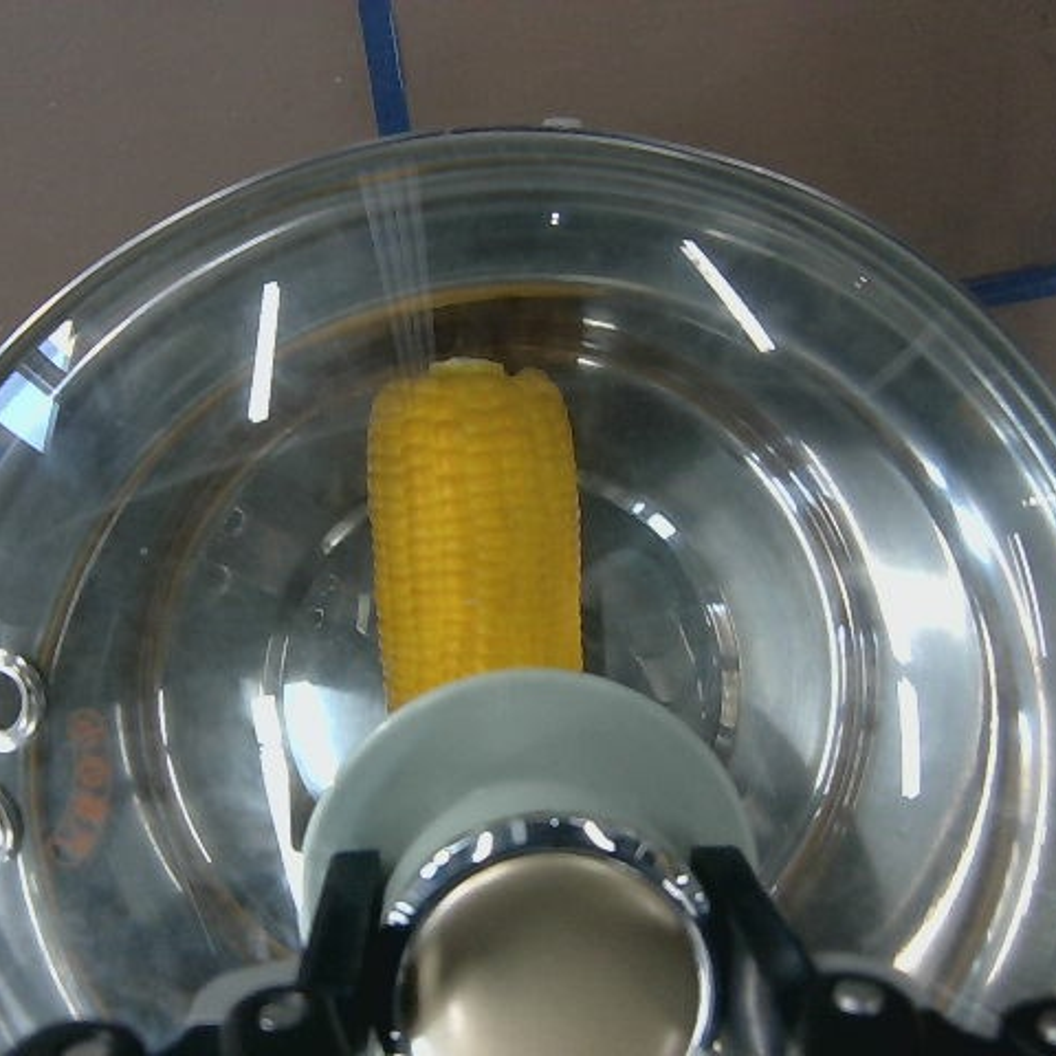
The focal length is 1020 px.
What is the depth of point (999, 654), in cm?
21.3
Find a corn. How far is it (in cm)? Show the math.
Pixel: (476, 531)
Edges: (372, 536), (578, 526)
Size in the image = √((578 − 372)² + (536 − 526)²) = 206 px
Actual size ≈ 5.0 cm
Depth = focal length × actual size / size in the image = 1020 × 5.0 / 206 = 24.8 cm
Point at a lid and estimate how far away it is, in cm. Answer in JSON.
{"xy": [850, 553], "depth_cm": 25.8}
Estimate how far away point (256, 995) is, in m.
0.112
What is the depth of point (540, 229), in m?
0.196
